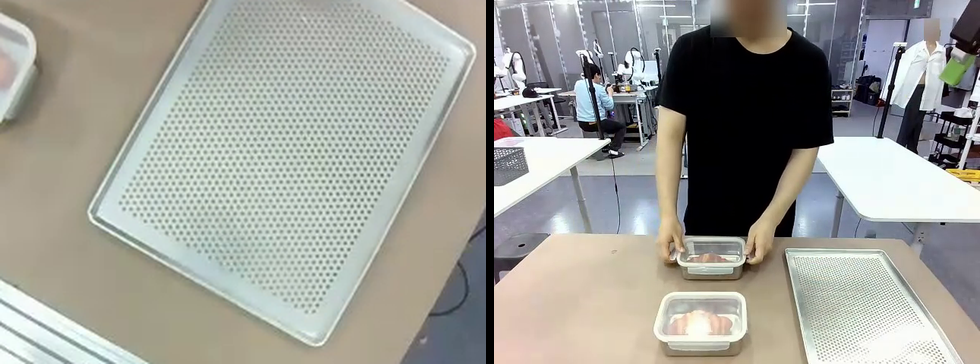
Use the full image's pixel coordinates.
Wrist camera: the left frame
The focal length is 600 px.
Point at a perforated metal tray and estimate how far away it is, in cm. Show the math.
Position in the image: (293, 136)
Endpoints: (169, 66), (403, 200)
Span in the image = √((403 − 169)² + (200 − 66)²) = 270 px
Physical span ≈ 30.8 cm
Depth = focal length × physical span ÷ span in the image = 600 × 30.8 ÷ 270 = 68.4 cm
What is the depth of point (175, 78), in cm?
66.9
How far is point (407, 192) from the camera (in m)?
0.65
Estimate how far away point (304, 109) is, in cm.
66.5
